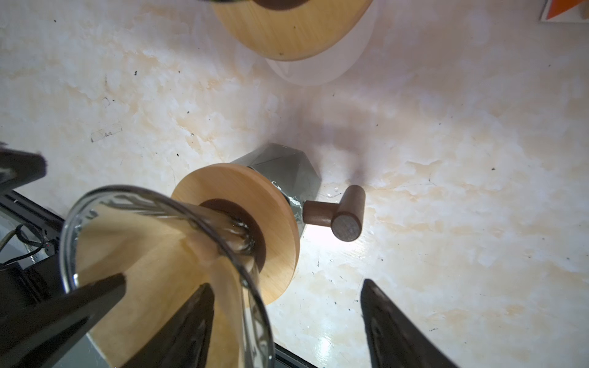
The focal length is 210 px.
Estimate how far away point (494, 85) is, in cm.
16.5
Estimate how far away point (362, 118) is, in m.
0.198
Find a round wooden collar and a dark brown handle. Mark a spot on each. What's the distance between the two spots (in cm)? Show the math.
Round wooden collar: pixel (289, 35), depth ≈ 11.0 cm
Dark brown handle: pixel (342, 215), depth ≈ 12.9 cm
Gap in the image plane ≈ 9.9 cm
Depth gap = 12.9 - 11.0 = 1.9 cm
Straight-line distance = √(gap in the image plane² + depth gap²) = √(9.9² + 1.9²) = 10.1 cm
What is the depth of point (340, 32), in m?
0.105
